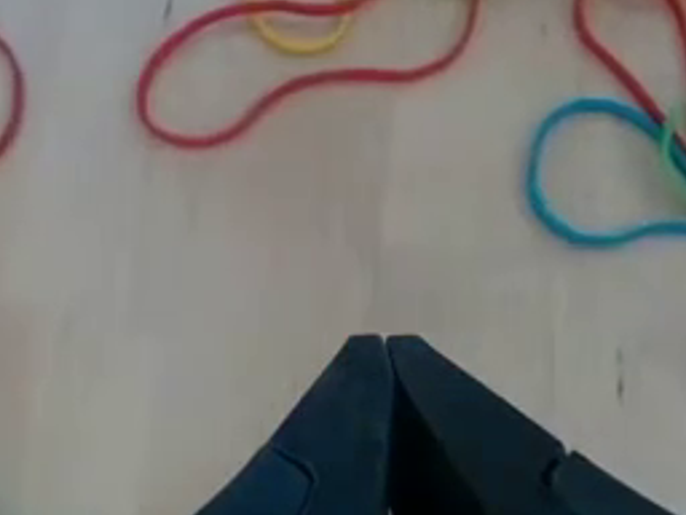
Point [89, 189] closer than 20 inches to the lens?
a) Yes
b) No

a

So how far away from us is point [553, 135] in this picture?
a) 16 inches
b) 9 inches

b

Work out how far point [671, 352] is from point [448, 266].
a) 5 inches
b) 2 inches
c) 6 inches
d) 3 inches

b

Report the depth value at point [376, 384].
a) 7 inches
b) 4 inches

b

